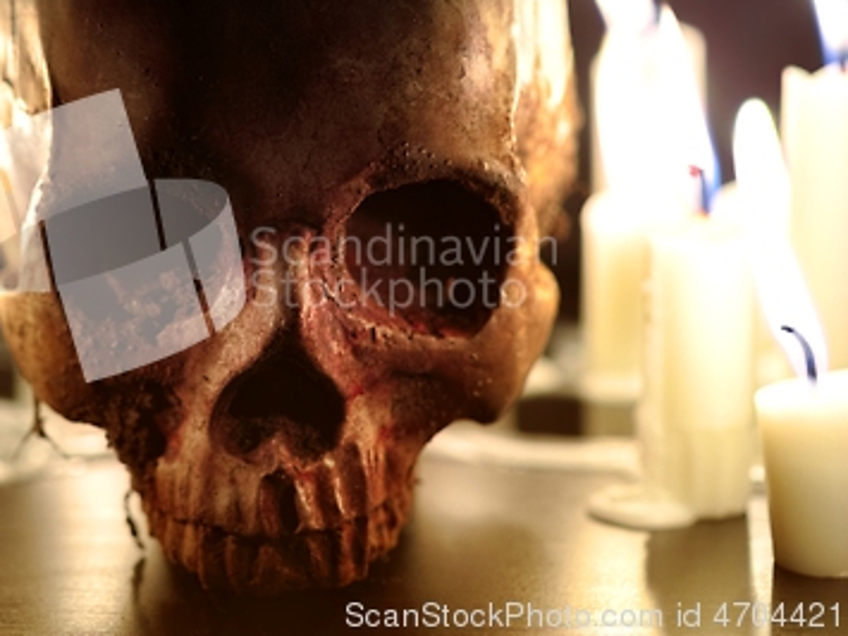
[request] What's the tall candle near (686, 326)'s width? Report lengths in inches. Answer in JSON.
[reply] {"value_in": 0.8}
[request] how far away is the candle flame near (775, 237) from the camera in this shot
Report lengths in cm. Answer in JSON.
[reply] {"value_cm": 60.2}
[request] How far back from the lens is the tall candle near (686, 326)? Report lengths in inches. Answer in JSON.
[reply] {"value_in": 24.6}
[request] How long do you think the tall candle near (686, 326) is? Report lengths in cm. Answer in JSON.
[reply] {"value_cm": 10.4}
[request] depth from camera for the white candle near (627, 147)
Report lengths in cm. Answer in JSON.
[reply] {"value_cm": 71.7}
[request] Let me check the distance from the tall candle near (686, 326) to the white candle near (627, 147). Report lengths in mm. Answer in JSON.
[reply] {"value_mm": 99}
